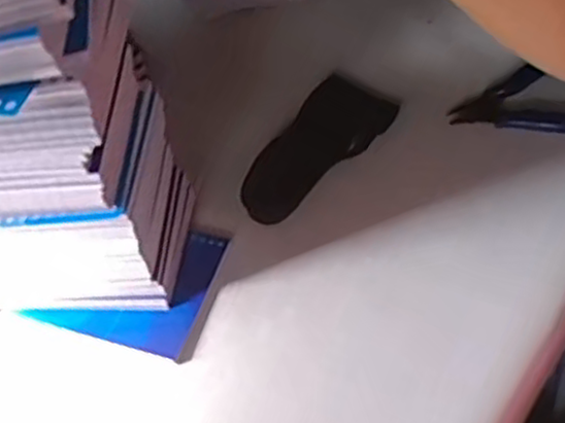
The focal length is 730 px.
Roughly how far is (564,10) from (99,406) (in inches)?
13.04

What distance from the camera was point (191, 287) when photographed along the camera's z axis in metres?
0.46

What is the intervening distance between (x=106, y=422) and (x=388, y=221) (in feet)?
0.65

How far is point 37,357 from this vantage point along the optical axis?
0.47 meters

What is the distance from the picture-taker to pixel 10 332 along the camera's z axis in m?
0.48

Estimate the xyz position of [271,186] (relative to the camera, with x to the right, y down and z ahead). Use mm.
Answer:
(-6, -17, 478)

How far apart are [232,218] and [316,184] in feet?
0.19

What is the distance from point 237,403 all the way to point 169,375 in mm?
44

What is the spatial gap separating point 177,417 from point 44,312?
0.360ft

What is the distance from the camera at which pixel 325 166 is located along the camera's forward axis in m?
0.48

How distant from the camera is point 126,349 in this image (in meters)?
0.45

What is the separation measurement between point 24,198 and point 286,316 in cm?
16.4

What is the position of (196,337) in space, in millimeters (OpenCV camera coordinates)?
(-48, 73, 449)

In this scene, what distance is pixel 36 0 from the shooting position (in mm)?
251

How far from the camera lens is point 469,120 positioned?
48.0 centimetres

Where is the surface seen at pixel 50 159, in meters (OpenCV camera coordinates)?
(-0.098, -0.024, 0.330)

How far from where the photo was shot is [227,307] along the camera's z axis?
17.91 inches

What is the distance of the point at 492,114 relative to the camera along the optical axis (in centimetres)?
47.7
